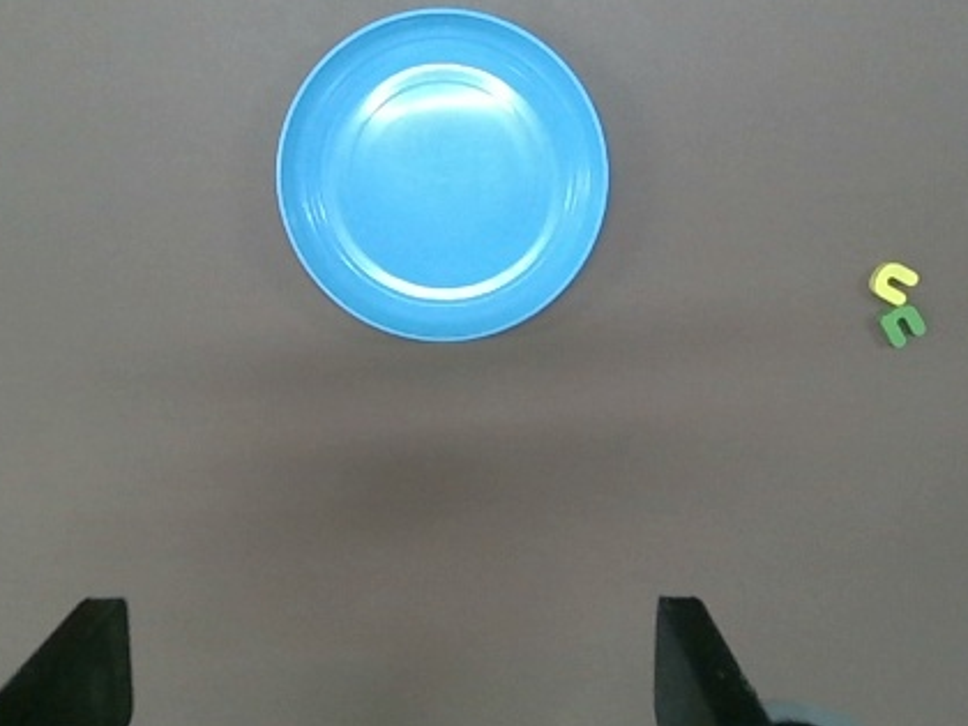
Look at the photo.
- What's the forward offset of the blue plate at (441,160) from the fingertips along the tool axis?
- About 394 mm.
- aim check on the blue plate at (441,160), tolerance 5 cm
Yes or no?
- No.
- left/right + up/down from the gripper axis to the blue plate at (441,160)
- Right 3 mm, up 101 mm.
